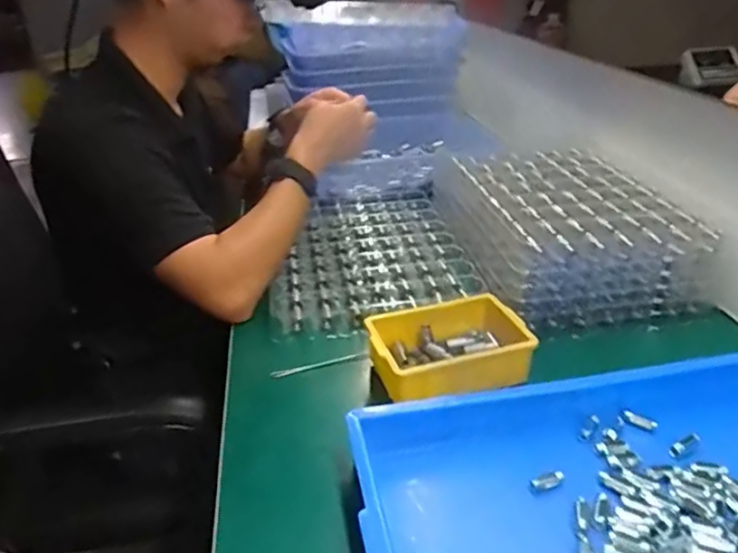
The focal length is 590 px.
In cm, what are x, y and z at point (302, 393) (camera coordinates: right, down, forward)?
(-6.7, 11.8, 59.3)

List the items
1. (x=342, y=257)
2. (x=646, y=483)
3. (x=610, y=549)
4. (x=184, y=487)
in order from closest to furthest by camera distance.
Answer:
(x=610, y=549) < (x=646, y=483) < (x=342, y=257) < (x=184, y=487)

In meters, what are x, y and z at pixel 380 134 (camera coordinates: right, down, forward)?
(0.024, -0.299, 1.226)

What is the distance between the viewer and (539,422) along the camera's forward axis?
502 mm

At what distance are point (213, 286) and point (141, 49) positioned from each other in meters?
0.34

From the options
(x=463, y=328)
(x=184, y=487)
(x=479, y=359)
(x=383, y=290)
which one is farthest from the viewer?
(x=184, y=487)

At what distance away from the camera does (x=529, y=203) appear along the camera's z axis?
28.17 inches

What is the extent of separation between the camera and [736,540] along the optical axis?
41.9 cm

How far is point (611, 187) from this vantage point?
2.485 ft

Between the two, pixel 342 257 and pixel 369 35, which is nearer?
pixel 342 257

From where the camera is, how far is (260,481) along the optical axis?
49.5 cm

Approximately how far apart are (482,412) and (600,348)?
0.23m

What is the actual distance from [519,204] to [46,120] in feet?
1.98

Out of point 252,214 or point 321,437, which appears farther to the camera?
point 252,214

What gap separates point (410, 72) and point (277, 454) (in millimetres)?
918

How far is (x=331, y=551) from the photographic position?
434mm

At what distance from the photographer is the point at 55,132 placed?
736 mm

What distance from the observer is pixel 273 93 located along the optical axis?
167.2 centimetres

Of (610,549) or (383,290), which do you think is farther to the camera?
(383,290)

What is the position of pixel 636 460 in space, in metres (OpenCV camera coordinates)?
(0.223, 0.153, 0.490)

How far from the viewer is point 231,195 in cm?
106.2

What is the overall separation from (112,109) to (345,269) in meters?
0.35

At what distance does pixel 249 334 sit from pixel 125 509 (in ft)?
1.39
